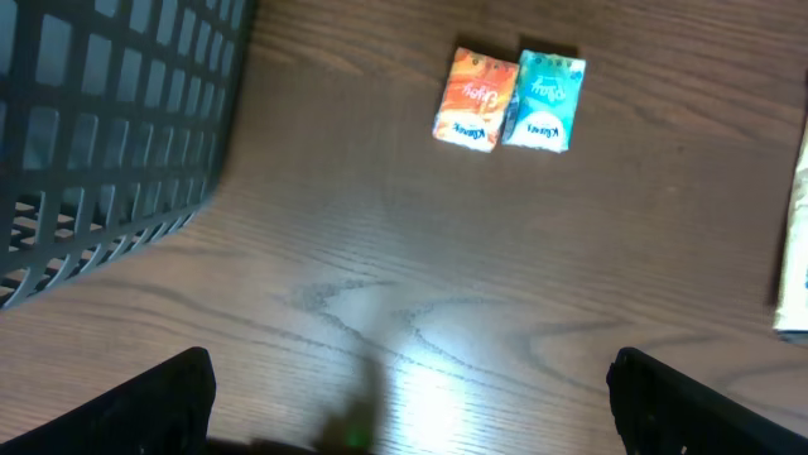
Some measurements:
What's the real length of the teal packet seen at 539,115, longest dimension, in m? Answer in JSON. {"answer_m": 0.074}
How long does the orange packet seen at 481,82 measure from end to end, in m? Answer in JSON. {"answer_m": 0.073}
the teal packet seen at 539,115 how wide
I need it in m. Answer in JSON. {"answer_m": 0.049}
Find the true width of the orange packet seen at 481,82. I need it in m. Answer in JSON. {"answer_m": 0.050}
